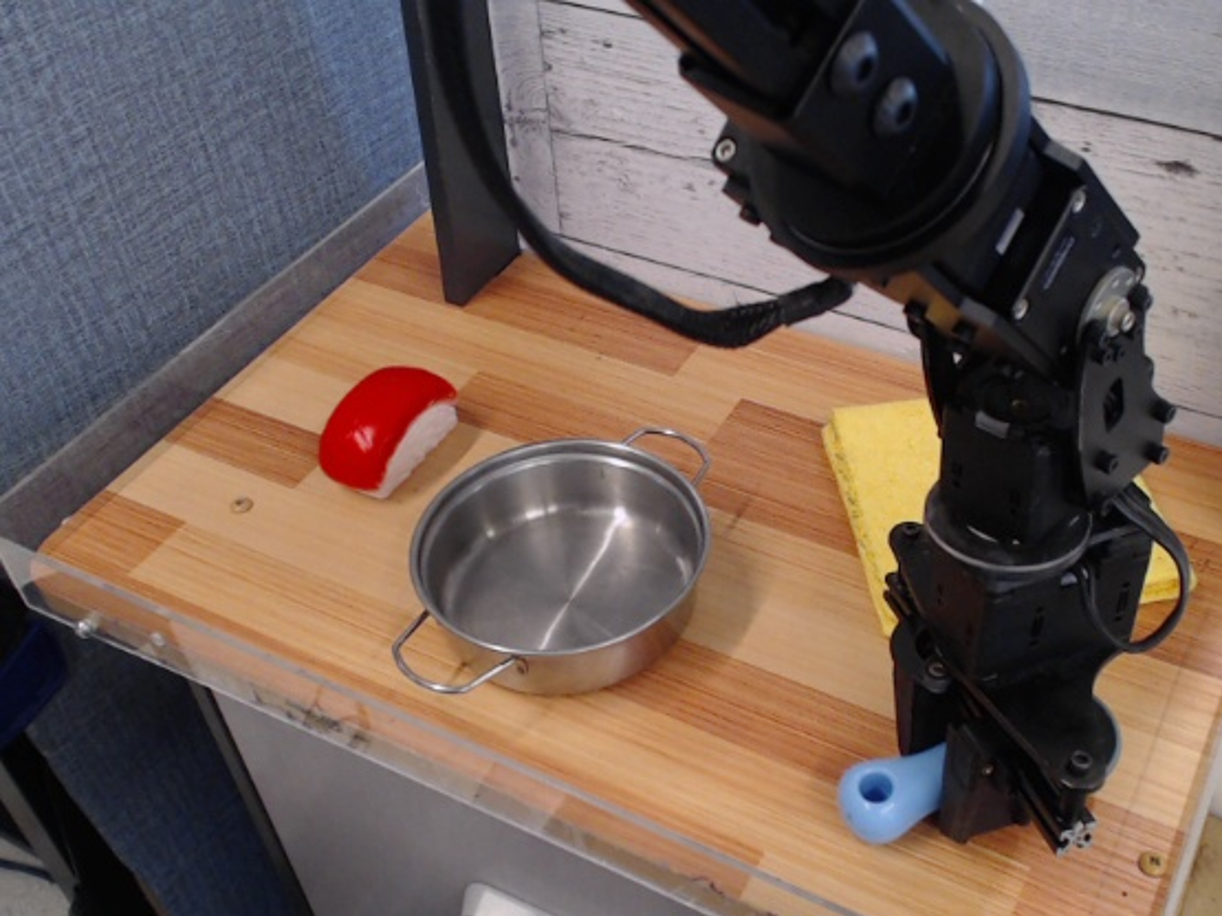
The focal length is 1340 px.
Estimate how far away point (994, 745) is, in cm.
34.7
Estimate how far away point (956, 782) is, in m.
0.364
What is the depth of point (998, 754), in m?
0.345
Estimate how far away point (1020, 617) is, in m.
0.331
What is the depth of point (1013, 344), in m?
0.253
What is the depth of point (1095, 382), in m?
0.272
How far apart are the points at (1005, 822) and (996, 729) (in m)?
0.047
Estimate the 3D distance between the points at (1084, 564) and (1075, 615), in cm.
1.8
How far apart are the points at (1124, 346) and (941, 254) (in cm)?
7.7
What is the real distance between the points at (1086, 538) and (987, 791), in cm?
7.6
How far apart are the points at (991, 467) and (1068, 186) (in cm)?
7.3
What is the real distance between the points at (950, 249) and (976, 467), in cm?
10.2
